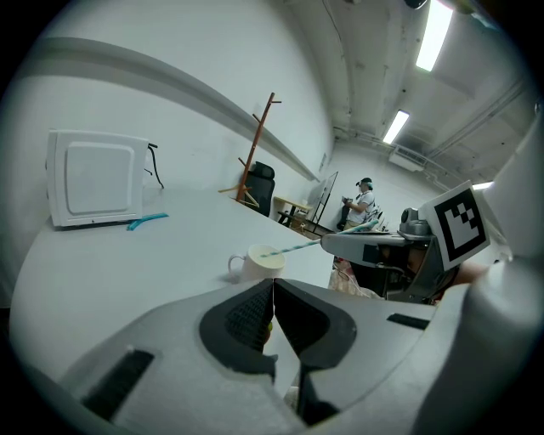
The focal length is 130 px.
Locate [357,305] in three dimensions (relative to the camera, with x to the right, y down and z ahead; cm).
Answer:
(4.6, 4.8, 5.4)

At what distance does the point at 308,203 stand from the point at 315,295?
410.0 cm

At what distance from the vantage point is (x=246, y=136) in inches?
45.86

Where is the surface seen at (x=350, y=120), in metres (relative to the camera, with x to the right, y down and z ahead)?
(1.969, -2.453, 2.487)

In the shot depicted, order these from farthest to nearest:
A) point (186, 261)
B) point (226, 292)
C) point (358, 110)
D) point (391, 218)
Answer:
1. point (391, 218)
2. point (358, 110)
3. point (186, 261)
4. point (226, 292)

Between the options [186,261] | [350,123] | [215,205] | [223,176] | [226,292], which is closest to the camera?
[226,292]

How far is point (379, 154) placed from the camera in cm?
305.7

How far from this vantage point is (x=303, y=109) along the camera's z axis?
1.515 m

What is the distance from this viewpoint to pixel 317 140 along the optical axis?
7.798ft

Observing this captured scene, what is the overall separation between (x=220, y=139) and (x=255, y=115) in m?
0.354

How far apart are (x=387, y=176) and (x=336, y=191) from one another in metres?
1.694

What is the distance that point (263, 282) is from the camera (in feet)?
0.321

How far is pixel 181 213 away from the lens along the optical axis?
0.469 metres

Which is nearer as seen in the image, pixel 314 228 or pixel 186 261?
pixel 186 261

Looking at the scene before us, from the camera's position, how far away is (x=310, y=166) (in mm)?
2641

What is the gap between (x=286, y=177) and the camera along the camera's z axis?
2.231 meters

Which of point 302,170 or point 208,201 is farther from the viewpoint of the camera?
point 302,170

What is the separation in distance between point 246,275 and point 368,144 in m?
4.870

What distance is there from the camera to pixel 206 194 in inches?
34.03

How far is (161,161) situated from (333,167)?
4.327 metres

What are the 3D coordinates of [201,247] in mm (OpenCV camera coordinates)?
(-200, 87, 332)

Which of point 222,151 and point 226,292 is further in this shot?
point 222,151

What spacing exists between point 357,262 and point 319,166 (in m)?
3.509
